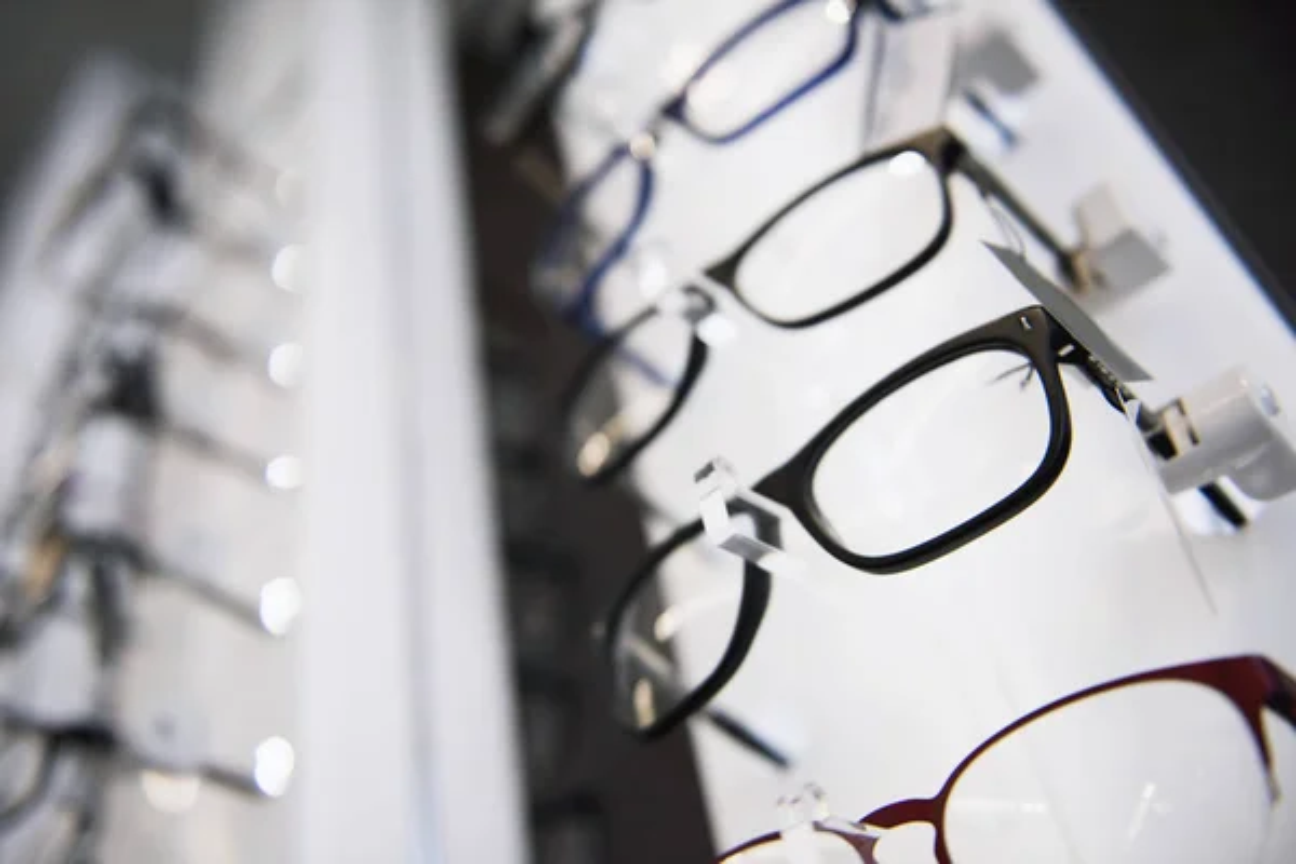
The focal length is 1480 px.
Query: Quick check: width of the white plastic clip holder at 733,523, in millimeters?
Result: ~14 mm
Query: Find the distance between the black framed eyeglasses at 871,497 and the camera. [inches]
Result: ~11.8 in
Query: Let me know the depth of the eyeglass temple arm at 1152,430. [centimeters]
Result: ~27.6 cm
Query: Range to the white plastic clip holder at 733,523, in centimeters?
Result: ~29.5 cm
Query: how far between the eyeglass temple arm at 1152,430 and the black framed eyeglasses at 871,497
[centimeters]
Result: ~5.6 cm
